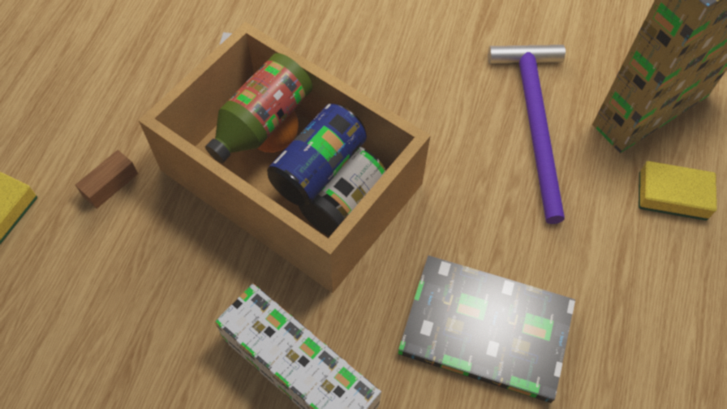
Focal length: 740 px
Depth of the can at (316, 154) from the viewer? It's about 880mm away.
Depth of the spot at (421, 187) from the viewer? It's about 1015mm away.
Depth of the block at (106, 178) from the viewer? It's about 979mm away.
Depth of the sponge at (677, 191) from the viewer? It's about 982mm away.
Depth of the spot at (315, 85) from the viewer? It's about 973mm away.
